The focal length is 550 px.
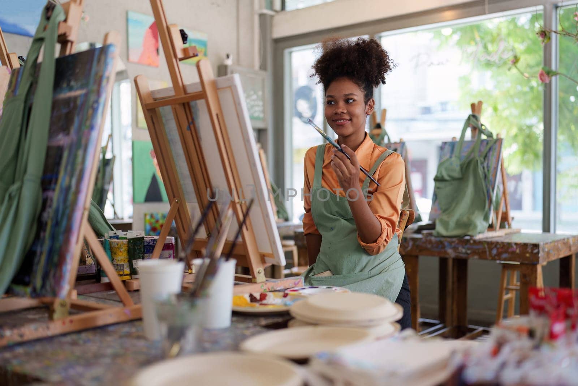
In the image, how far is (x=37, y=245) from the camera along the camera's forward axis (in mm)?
1189

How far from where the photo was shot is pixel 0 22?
11.7 feet

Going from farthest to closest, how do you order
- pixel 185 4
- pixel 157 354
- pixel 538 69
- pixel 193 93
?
1. pixel 185 4
2. pixel 538 69
3. pixel 193 93
4. pixel 157 354

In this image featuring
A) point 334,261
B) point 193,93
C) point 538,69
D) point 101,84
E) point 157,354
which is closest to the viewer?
point 157,354

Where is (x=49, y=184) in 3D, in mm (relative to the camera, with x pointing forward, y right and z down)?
(1210, -524, -19)

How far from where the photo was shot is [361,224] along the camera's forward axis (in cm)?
168

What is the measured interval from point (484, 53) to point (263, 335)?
4.05 meters

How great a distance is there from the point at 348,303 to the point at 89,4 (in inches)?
152

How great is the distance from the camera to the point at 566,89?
162 inches

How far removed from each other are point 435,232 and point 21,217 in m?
2.56

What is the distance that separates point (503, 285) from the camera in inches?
142

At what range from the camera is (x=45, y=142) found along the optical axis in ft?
4.11

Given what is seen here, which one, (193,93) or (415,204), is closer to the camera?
(193,93)

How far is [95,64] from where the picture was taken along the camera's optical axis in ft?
4.03

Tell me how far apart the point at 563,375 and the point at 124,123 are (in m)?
4.08

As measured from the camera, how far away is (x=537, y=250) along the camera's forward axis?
2.87 metres

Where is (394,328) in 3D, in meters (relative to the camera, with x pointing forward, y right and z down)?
(1.11, 0.21, 0.27)

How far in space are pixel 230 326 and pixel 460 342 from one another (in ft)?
1.52

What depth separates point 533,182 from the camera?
4.27m

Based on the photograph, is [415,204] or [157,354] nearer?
[157,354]

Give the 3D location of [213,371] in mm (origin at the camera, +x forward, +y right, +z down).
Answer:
(861, -117, 278)

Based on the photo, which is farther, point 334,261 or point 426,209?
point 426,209

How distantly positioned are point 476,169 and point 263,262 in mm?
2231
